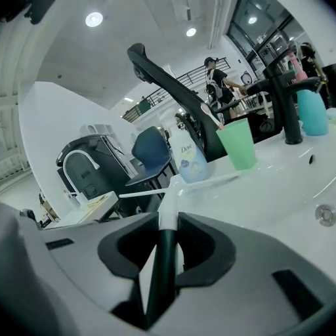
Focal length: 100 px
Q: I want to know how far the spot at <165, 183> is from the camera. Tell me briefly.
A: 162.1 centimeters or so.
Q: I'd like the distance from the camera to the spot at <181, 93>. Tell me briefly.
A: It's about 28.5 centimeters away.
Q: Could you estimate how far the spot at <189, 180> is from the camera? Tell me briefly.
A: The camera is 21.0 centimeters from the spot at <189, 180>.
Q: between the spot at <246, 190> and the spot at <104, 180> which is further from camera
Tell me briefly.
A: The spot at <104, 180> is the more distant one.
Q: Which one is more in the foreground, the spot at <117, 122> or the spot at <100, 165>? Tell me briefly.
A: I'd say the spot at <100, 165>.
